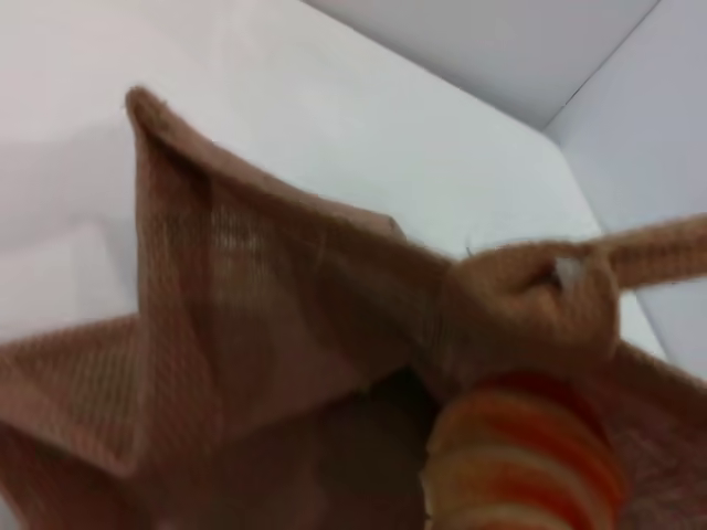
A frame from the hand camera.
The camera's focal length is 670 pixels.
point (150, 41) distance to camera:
441 millimetres.
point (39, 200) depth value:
306 millimetres.
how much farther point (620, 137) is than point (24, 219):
401 millimetres.
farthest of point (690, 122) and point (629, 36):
Point (629, 36).
